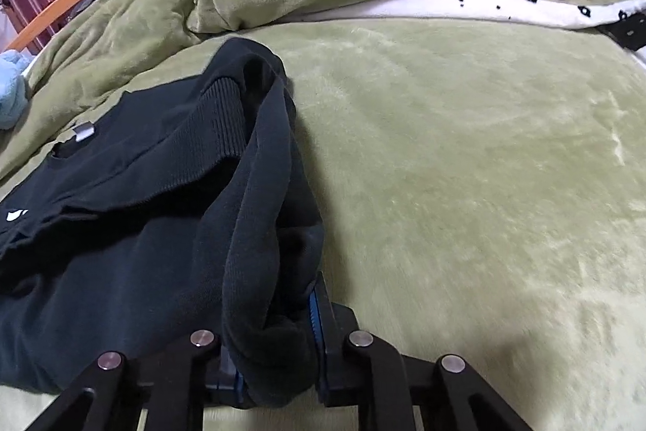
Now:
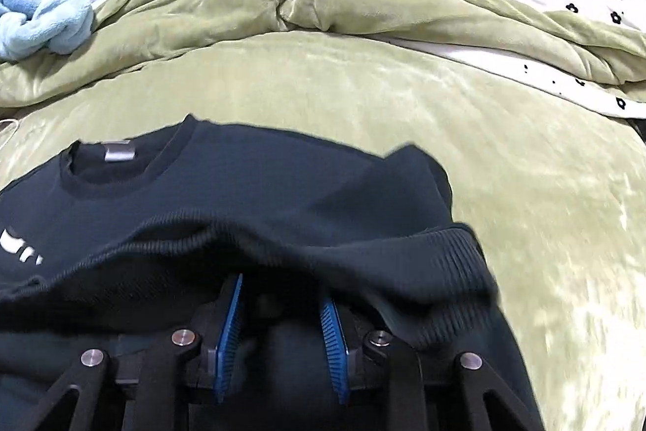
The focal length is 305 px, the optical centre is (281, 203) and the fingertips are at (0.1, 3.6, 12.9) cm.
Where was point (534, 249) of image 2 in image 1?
[489, 235]
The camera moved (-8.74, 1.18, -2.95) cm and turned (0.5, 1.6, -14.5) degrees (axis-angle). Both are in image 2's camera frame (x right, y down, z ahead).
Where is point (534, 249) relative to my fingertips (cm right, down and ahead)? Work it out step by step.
In image 1: (489, 235)
Lens distortion: too large to triangulate
Depth by eye ~ 16.8 cm
Right of the camera ~ 18.9 cm
Down from the camera ~ 3.4 cm
From the fingertips = (right, down, depth) - fingertips = (18.9, 3.4, 16.8) - (0.1, 3.6, 12.9) = (18.8, -0.2, 3.9) cm
Between the fingers? no
